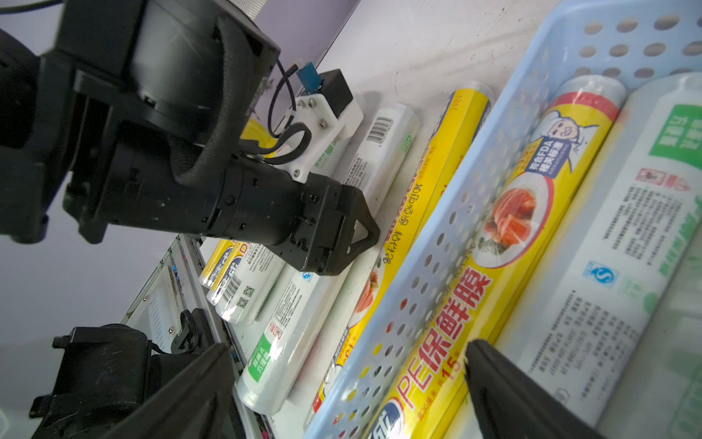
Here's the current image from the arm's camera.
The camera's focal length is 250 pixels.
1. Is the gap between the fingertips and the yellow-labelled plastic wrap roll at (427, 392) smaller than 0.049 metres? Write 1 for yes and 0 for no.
0
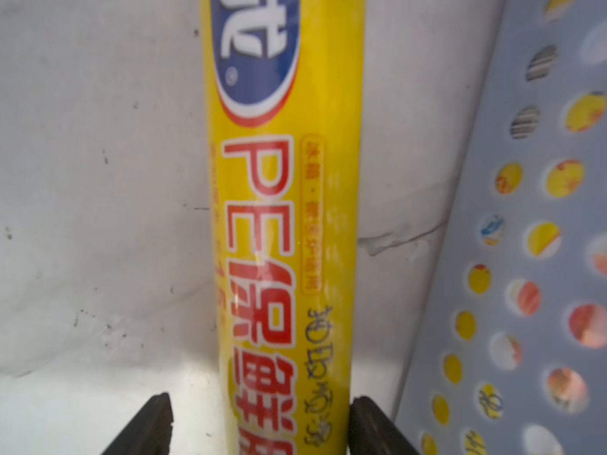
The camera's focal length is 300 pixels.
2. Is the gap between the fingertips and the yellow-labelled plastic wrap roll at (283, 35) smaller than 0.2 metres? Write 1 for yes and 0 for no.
1
